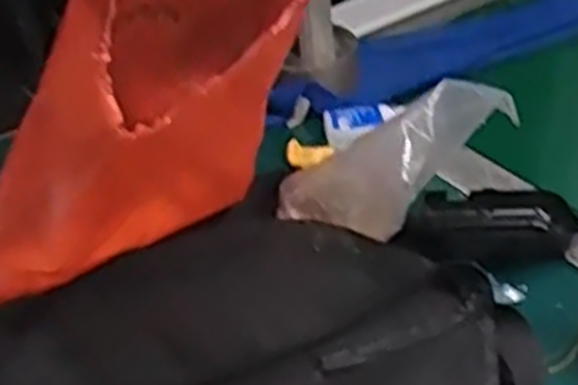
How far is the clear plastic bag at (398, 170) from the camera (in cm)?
58.4
